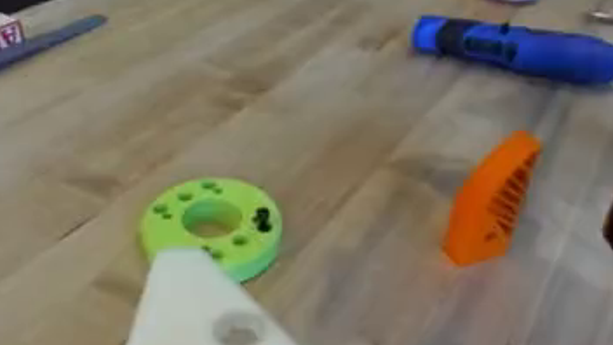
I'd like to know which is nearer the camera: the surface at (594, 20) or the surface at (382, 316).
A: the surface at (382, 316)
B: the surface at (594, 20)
A
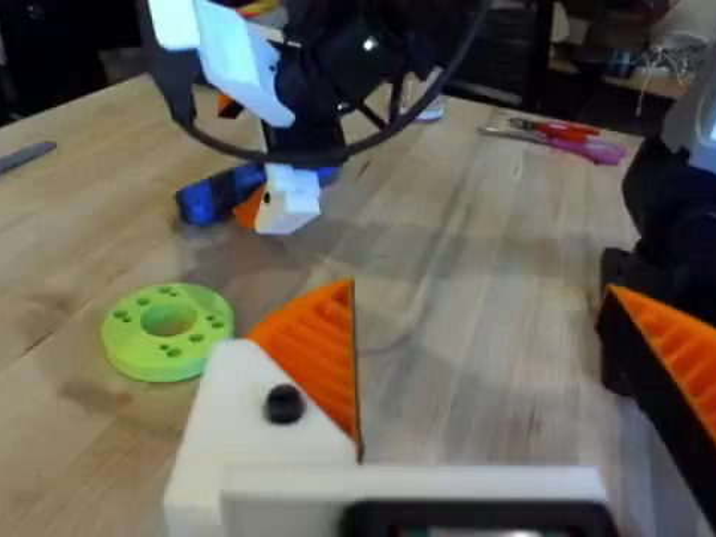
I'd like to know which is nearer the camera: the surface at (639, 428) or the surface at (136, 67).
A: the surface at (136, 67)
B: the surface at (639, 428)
B
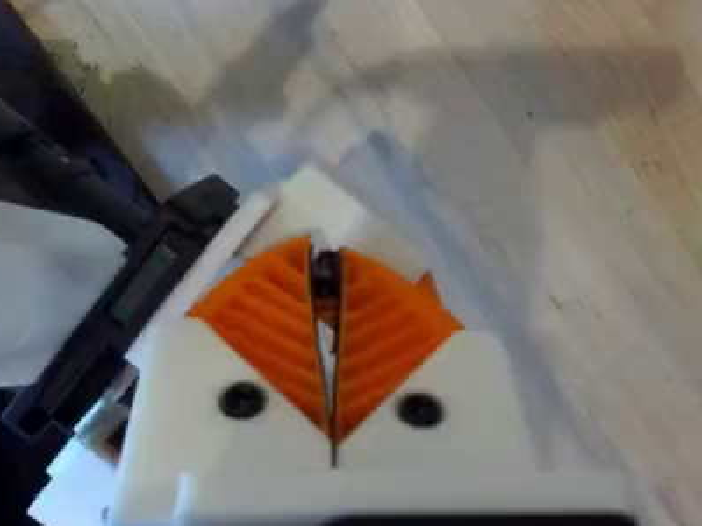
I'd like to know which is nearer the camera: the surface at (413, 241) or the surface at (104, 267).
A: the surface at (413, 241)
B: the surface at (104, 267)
B
